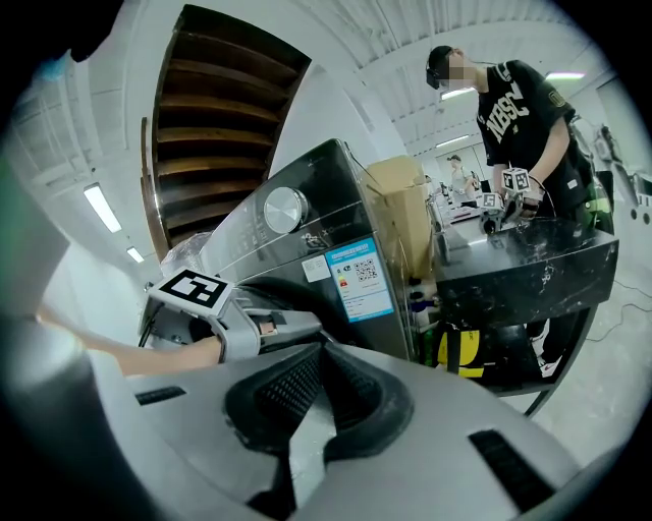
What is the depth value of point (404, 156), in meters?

0.620 m.

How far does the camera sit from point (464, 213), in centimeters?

80.5 cm.

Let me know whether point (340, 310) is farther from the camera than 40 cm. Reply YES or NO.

NO.

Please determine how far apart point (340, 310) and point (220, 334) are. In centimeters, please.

16.5 cm.

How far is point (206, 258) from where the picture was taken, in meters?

0.391 m.

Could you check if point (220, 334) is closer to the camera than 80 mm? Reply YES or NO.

NO.

